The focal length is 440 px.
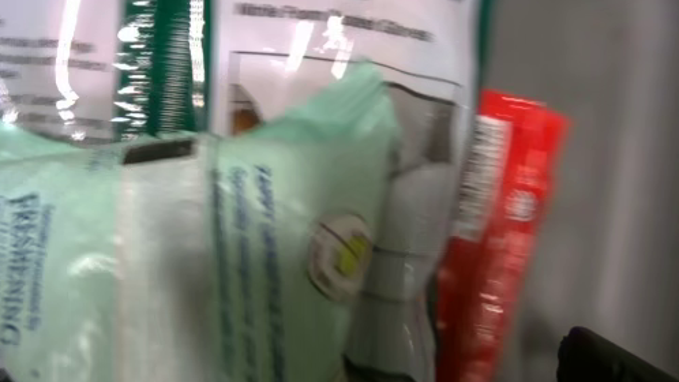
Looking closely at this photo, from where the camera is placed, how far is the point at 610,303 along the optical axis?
0.121 meters

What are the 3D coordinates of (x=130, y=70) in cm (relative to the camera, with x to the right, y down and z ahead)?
(-4.4, -2.6, 9.3)

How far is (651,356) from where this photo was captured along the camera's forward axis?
0.117 metres

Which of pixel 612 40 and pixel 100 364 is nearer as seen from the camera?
pixel 100 364

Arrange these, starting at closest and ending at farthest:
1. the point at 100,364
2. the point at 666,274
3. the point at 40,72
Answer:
the point at 100,364, the point at 40,72, the point at 666,274

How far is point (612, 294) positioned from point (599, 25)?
0.074 metres

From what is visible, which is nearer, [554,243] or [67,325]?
[67,325]

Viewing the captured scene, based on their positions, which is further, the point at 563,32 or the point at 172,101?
the point at 563,32

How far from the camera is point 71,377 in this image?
0.201 feet

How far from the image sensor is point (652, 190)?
0.397ft

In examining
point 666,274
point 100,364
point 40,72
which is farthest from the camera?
point 666,274

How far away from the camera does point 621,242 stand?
122mm

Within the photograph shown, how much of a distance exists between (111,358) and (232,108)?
0.054 m

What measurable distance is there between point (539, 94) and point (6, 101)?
0.126 metres

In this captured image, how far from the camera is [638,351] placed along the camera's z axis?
119mm

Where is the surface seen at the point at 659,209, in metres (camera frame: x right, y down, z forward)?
(0.086, 0.005, 0.120)

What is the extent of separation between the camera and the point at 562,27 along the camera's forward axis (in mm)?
121

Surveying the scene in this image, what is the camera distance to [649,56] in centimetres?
12.3

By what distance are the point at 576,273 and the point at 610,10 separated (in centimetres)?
7.3

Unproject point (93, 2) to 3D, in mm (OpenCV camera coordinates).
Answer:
(-52, -40, 92)

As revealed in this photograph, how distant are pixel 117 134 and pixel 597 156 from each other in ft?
0.400

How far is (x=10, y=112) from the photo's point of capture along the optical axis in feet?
0.291
